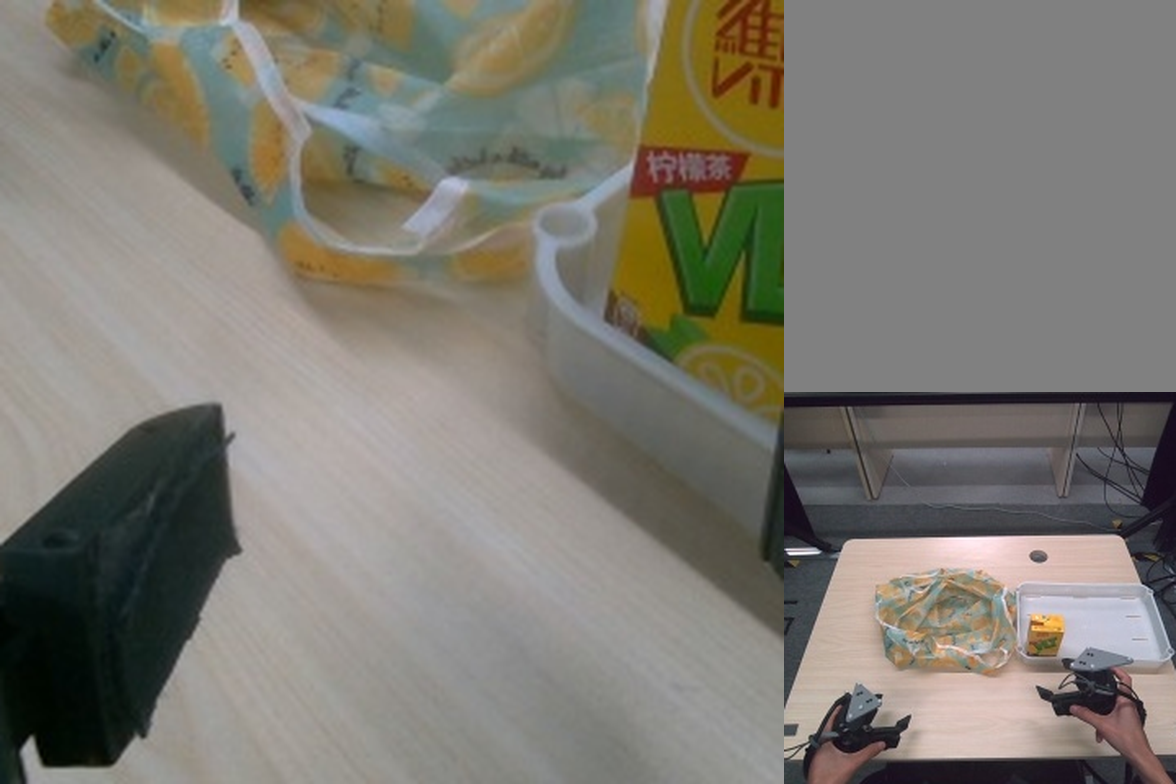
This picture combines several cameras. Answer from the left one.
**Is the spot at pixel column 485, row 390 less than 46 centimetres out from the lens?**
Yes

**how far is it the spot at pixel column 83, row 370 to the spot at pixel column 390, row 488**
Around 104 millimetres, point to point.

